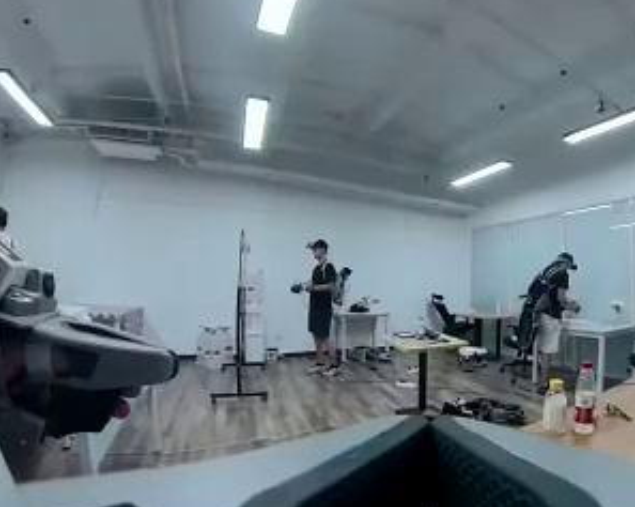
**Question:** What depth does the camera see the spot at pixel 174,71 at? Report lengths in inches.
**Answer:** 151.2 inches

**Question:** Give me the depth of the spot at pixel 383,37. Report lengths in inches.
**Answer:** 121.7 inches

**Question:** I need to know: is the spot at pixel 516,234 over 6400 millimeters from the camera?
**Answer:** No

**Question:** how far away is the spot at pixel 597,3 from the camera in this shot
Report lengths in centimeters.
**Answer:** 172.8 centimeters

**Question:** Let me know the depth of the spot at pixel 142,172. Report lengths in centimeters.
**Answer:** 520.1 centimeters

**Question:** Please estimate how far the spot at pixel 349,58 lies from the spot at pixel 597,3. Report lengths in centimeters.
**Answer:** 273.1 centimeters

